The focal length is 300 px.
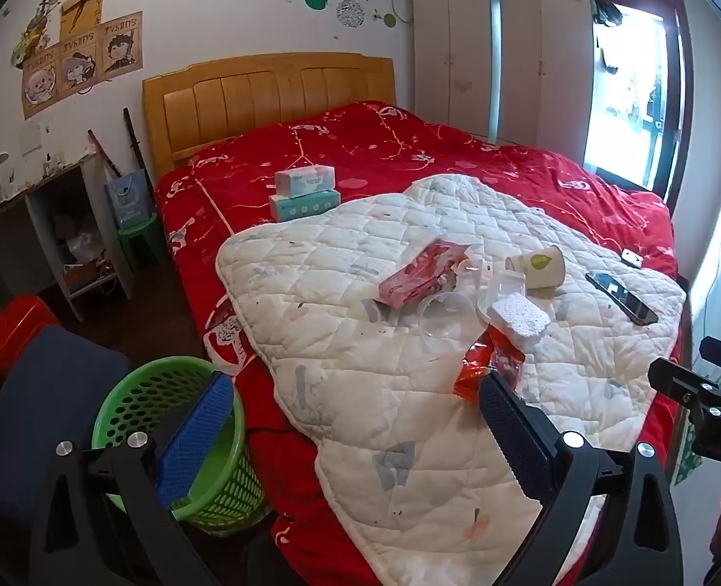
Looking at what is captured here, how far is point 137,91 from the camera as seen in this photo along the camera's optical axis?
1.084 meters

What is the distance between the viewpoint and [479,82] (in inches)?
66.99

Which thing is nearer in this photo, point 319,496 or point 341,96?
point 319,496

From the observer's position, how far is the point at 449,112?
6.653 ft

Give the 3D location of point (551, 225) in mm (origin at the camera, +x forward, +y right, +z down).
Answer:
(638, 478, -166)

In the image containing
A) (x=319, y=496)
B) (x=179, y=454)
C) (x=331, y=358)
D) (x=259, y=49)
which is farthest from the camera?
(x=259, y=49)

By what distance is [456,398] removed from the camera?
10.57 inches

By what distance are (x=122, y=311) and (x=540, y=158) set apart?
2.196 m

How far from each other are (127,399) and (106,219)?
1323mm

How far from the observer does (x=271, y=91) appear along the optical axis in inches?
59.08

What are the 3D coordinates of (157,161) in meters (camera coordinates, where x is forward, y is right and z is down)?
(1.317, -1.141, -0.741)

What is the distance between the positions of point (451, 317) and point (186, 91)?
179.0 centimetres

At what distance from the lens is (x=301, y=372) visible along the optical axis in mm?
316

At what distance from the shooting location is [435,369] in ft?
0.976

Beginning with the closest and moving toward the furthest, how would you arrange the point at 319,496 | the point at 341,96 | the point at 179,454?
the point at 179,454 < the point at 319,496 < the point at 341,96

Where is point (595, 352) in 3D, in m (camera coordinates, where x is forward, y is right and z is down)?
(0.299, 0.301, 0.077)

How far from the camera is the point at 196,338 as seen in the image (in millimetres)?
1085

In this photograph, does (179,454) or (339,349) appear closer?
(179,454)

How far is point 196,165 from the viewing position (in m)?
1.261

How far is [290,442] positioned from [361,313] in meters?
0.177

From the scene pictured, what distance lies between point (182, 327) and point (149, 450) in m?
1.278

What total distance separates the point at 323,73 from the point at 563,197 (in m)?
1.674

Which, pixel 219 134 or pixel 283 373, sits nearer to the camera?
pixel 283 373
